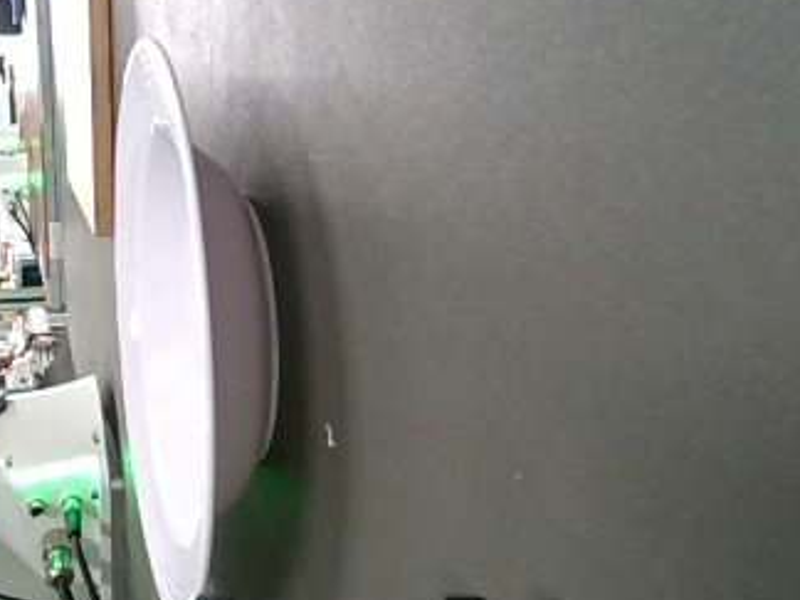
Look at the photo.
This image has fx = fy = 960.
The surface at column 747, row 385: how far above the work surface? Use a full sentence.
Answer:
Relative to the work surface, the height of the surface at column 747, row 385 is 0.0 cm.
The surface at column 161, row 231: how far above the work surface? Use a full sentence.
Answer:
Relative to the work surface, the height of the surface at column 161, row 231 is 2.0 cm.
